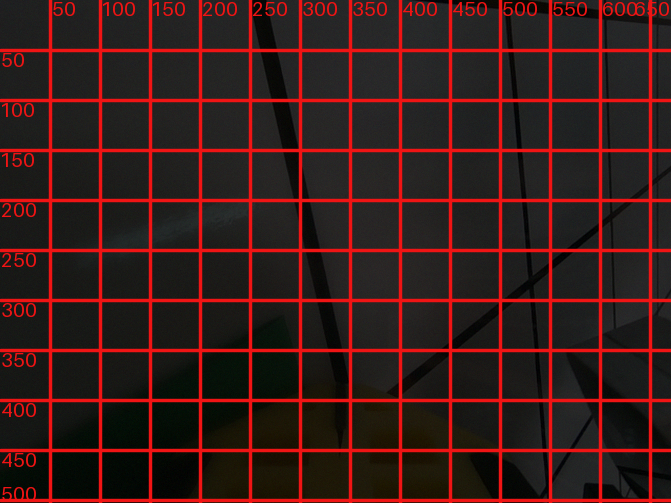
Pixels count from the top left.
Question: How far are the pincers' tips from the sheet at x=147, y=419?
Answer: 0.042 metres

